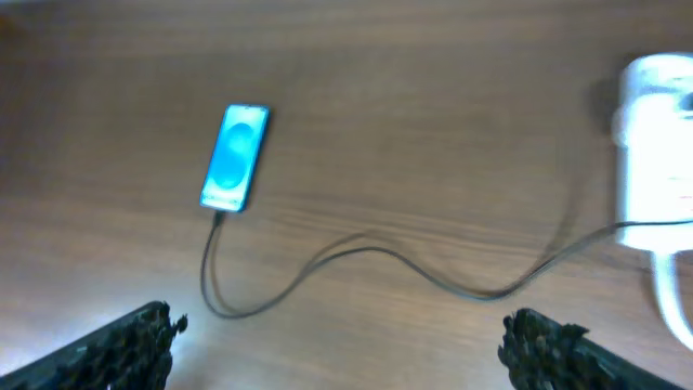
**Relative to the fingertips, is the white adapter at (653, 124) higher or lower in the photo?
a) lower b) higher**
b)

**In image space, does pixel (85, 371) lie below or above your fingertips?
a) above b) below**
b)

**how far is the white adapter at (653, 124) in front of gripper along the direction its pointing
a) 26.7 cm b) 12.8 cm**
a)

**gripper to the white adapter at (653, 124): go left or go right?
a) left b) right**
b)

